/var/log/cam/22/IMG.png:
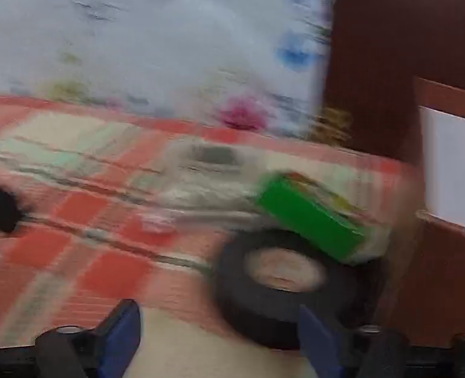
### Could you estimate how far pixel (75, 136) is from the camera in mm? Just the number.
321

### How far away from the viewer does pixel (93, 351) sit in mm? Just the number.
90

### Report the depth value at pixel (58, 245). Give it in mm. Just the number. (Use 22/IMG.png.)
204

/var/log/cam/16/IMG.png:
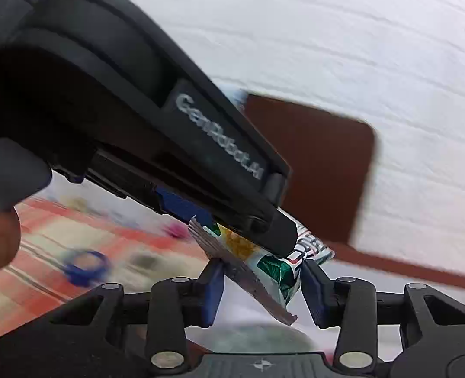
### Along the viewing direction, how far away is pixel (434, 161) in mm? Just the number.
429

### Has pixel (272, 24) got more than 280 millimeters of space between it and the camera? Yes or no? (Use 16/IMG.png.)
yes

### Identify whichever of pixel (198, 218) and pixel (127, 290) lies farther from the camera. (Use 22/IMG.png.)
pixel (198, 218)

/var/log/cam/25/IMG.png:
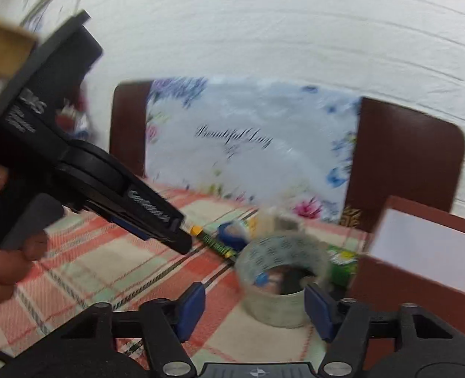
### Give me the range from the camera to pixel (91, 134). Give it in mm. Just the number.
770

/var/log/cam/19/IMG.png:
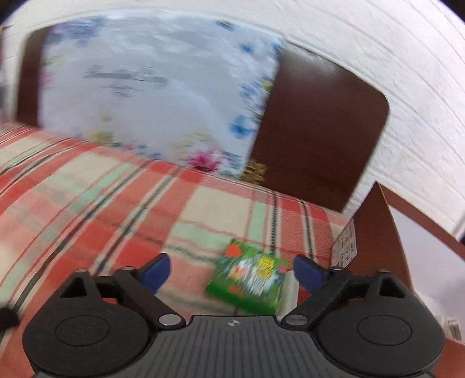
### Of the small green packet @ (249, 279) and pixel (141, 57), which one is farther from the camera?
pixel (141, 57)

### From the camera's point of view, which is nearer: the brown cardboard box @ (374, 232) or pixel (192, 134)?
brown cardboard box @ (374, 232)

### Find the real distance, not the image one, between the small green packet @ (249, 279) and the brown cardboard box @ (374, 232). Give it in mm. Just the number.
112

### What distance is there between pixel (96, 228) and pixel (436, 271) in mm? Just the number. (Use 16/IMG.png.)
449

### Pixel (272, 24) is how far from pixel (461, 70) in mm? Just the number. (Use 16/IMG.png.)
312

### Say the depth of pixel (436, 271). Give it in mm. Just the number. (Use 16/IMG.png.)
265

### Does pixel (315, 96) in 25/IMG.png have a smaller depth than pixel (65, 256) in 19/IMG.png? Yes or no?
no

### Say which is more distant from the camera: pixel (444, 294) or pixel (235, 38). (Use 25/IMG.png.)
pixel (235, 38)

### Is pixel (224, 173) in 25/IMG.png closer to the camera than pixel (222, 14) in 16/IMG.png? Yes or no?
no

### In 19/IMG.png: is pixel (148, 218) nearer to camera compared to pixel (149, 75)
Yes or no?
yes

